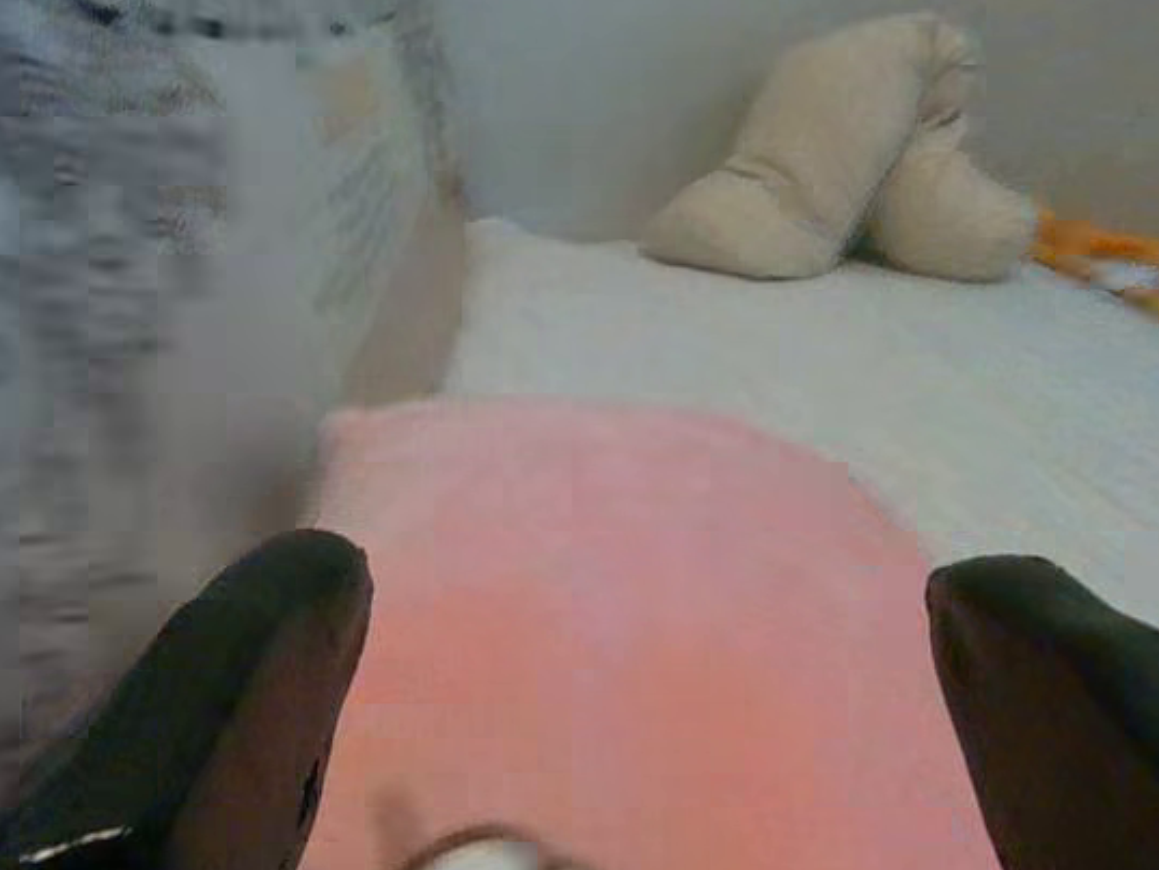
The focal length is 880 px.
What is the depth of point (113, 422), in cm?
23.4
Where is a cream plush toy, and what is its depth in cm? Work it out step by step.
Pixel: (847, 156)
Edges: (839, 261), (841, 32)
Size in the image = sqrt((841 - 839)^2 + (261 - 32)^2) = 229 px
Real size ≈ 25.3 cm
Depth = focal length * real size / size in the image = 880 * 25.3 / 229 = 97.2 cm
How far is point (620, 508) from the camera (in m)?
0.282
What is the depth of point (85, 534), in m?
0.216
